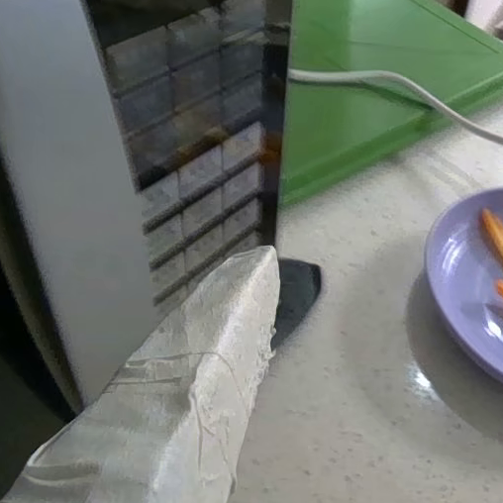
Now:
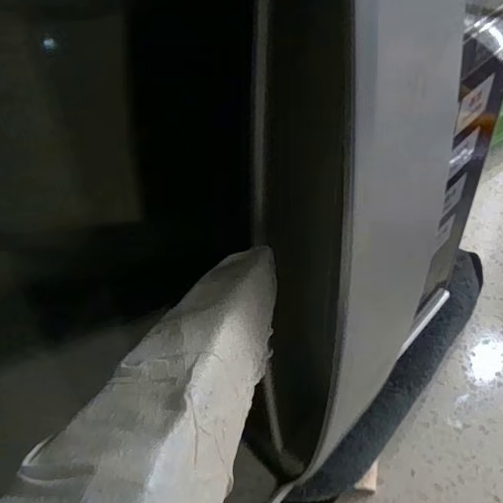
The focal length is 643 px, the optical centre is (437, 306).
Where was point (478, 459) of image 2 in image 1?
[295, 440]
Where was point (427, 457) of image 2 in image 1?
[249, 438]
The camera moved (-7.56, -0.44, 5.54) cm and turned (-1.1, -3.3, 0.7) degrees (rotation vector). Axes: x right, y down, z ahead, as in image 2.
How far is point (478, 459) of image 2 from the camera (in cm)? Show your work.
In image 1: (295, 440)
Lens distortion: small
Without the rotation = (295, 440) rotated by (1.1, 3.3, -0.7) degrees = (335, 427)
Disparity in x = 335 - 478 = -143 px
Pixels from centre = 335 - 437 = -102 px
Depth = (focal length * move right - pixels from centre * move ahead) / disparity = (643 * (-7.56) - (-102) * 5.54) / (-143) = (-4861.08 - (-565.08)) / (-143) = -4296 / (-143) = 30.0 cm
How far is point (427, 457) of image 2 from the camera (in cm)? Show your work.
In image 1: (249, 438)
Lens distortion: small
Without the rotation = (249, 438) rotated by (1.1, 3.3, -0.7) degrees = (291, 425)
Disparity in x = 291 - 427 = -136 px
Pixels from centre = 291 - 437 = -146 px
Depth = (focal length * move right - pixels from centre * move ahead) / disparity = (643 * (-7.56) - (-146) * 5.54) / (-136) = (-4861.08 - (-808.84)) / (-136) = -4052.24 / (-136) = 29.8 cm
